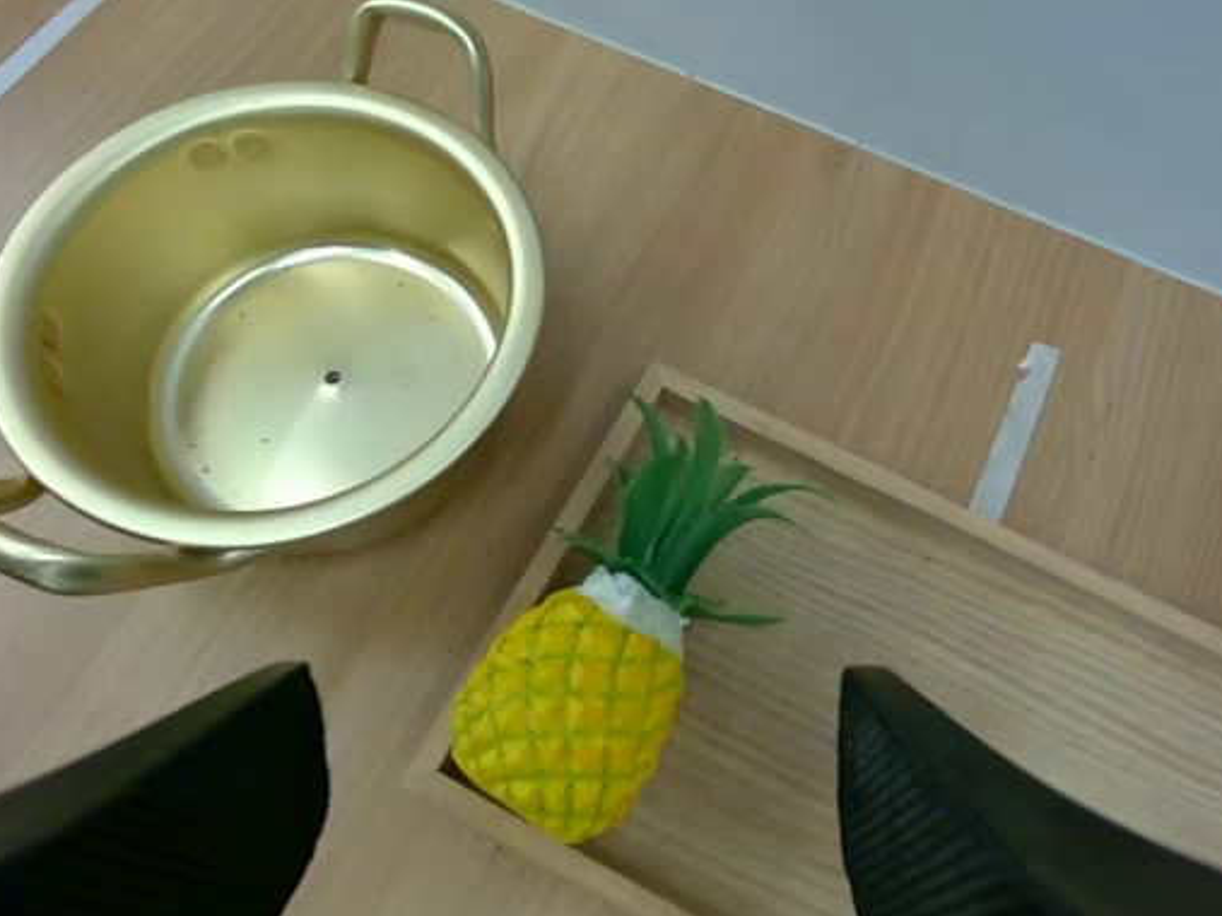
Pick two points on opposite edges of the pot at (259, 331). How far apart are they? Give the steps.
Actual size ≈ 16.2 cm
Edge pixels: (17, 454), (521, 192)
Size in pixels = √((521 - 17)² + (454 - 192)²) = 568 px
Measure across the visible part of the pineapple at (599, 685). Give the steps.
Actual size ≈ 11.4 cm
Edge pixels: (521, 813), (734, 464)
Size in pixels = √((734 - 521)² + (813 - 464)²) = 409 px
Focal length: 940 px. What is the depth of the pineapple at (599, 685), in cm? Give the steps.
Distance from the camera = focal length × actual size / size in pixels = 940 × 11.4 / 409 = 26.2 cm
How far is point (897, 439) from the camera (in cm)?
35.2
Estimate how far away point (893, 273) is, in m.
0.383
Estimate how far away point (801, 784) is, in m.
0.291
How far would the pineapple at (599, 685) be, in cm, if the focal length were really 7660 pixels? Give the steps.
Distance from the camera = focal length × actual size / size in pixels = 7660 × 11.4 / 409 = 213.5 cm
